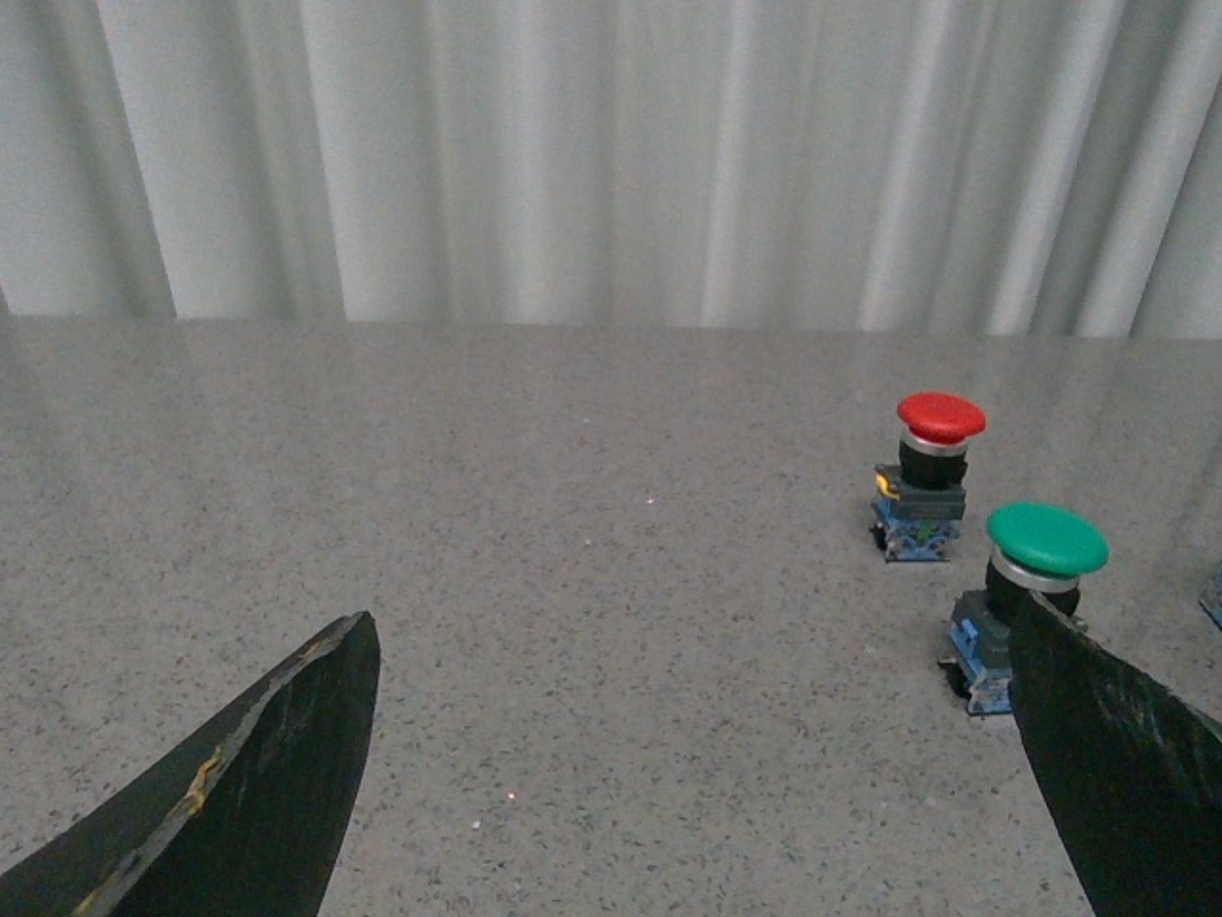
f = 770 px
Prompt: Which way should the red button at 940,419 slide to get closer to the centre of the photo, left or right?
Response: left

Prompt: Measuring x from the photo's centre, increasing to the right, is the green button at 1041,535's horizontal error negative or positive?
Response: positive

